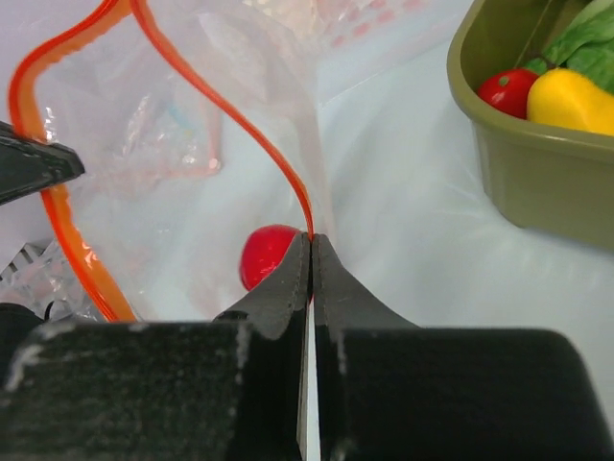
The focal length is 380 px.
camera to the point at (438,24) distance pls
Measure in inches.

23.9 inches from the camera.

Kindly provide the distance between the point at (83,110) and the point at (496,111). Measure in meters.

Just about 0.646 meters.

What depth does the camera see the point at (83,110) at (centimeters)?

It's 63.3 centimeters away.

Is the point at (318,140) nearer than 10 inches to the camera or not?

No

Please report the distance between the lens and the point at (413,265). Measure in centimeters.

It's about 40.8 centimeters away.

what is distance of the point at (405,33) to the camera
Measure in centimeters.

Close to 61.2 centimeters.

